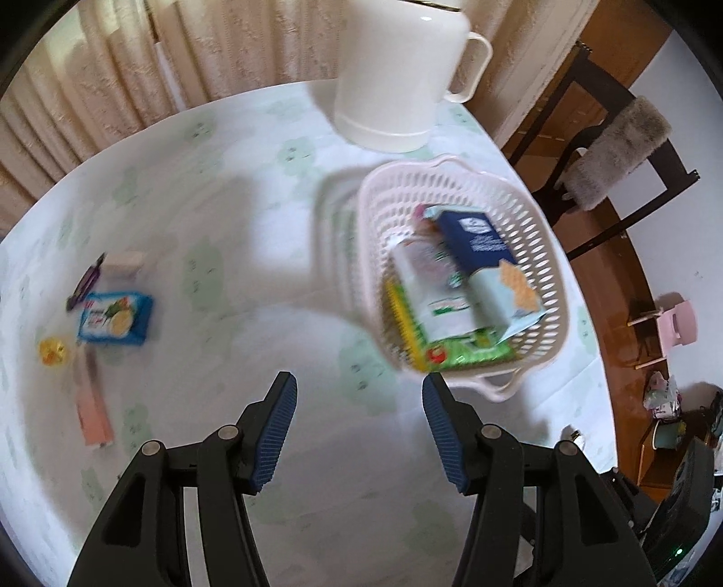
How much distance separates the camera from the surface at (433,195)? Reply in plain English.
About 215 mm from the camera.
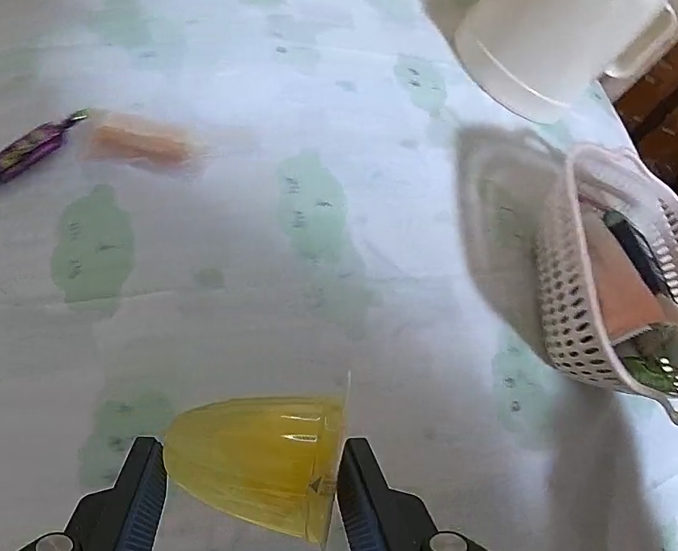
How much distance separates the camera from the surface at (314,123)? Reply in plain English.
About 309 mm from the camera.
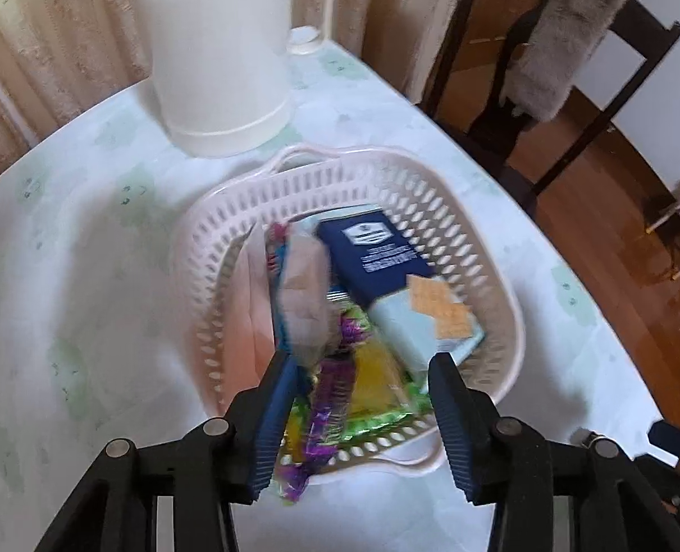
How much distance separates the camera from the surface at (251,313)? Reply in plain English.
About 154 mm from the camera.
